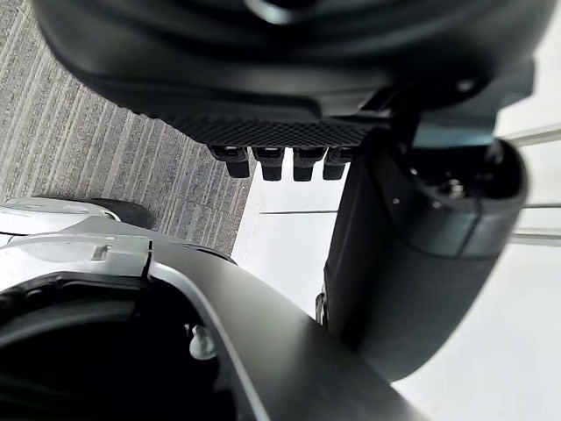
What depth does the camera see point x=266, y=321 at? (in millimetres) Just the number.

61

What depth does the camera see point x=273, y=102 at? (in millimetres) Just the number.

48

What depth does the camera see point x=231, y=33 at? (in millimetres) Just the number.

38

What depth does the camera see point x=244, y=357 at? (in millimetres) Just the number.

49

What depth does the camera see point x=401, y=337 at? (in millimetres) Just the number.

61

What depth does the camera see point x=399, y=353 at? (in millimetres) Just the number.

65

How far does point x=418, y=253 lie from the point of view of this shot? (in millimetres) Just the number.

48

